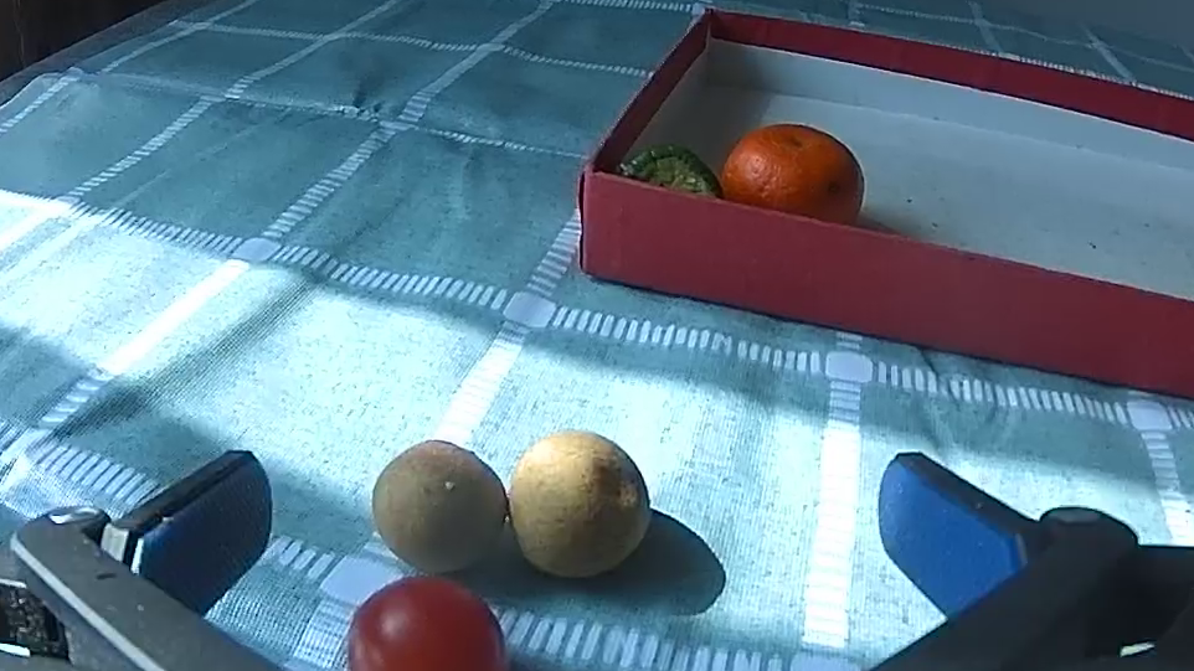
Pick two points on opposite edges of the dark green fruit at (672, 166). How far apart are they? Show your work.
Real size ~ 2.6 cm
Edges: (626, 156), (714, 175)
Size in pixels = sqrt((714 - 626)**2 + (175 - 156)**2) = 90 px
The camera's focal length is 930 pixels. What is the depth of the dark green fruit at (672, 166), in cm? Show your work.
Distance from the camera = focal length * real size / size in pixels = 930 * 2.6 / 90 = 26.9 cm
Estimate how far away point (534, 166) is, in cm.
33.8
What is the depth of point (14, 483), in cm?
17.9
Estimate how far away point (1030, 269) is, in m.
0.222
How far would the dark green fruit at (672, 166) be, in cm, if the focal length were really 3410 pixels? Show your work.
Distance from the camera = focal length * real size / size in pixels = 3410 * 2.6 / 90 = 98.5 cm
